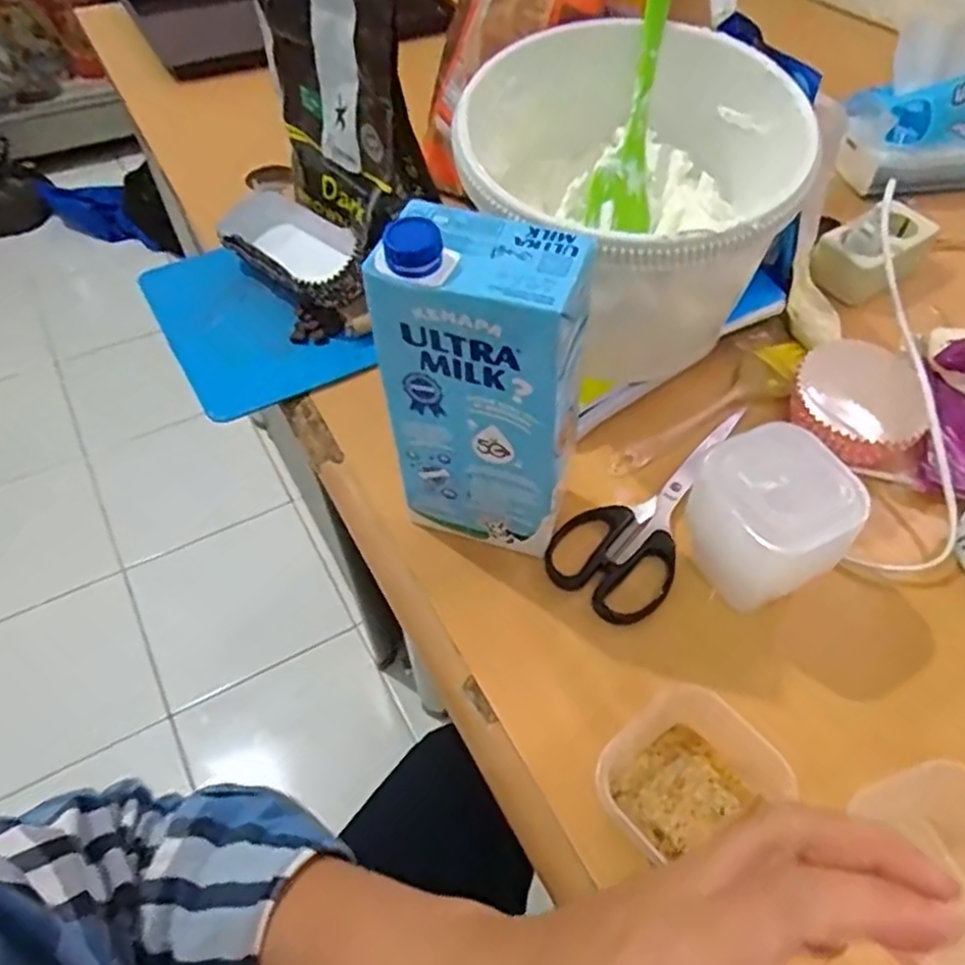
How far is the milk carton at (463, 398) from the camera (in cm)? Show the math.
Edges: (477, 211), (477, 539)
Actual size ≈ 17.8 cm
Apparent size = 539 - 211 = 328 px
Focal length ≈ 740 px
Depth = focal length · actual size / apparent size = 740 · 17.8 / 328 = 40.2 cm
